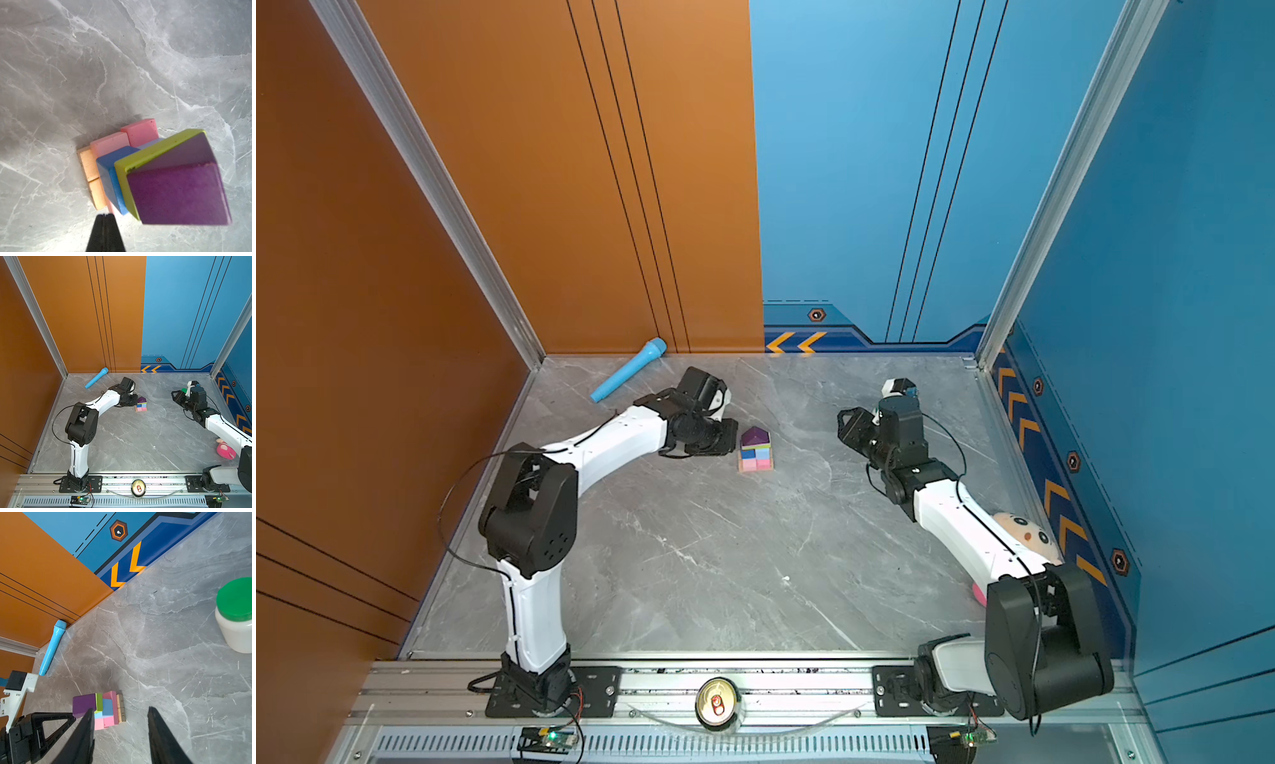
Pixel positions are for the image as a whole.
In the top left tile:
Prompt: Is the spot at pixel (80, 85) or is the tower at (177, 193) the farther one from the camera? Answer in a sentence.
Response: Between the spot at pixel (80, 85) and the tower at (177, 193), the one lying at greater depth is the spot at pixel (80, 85).

Prompt: Depth of the spot at pixel (198, 47) from the viewer? Give it in cm. Answer in a sentence.
Response: Looking through the camera, the spot at pixel (198, 47) is about 21.7 cm away.

Prompt: depth of the spot at pixel (68, 206)
Give it in cm. Answer in a sentence.
Response: The camera is separated from the spot at pixel (68, 206) by 15.2 cm.

Prompt: i need the depth for the spot at pixel (104, 140)
Give it in cm. Answer in a sentence.
Response: The spot at pixel (104, 140) has a depth from the camera of 13.5 cm.

Prompt: Report the point-to-point distance between the spot at pixel (44, 100) and the tower at (177, 193). Give it in cm. Answer in a sentence.
Response: From the spot at pixel (44, 100) to the tower at (177, 193) it is 11.9 cm.

Prompt: Along the camera's optical axis, how much farther is the spot at pixel (211, 58) than the spot at pixel (44, 100)? Give it in cm. Answer in a sentence.
Response: Seen from the camera, the spot at pixel (211, 58) lies further off than the spot at pixel (44, 100) by about 8.6 cm.

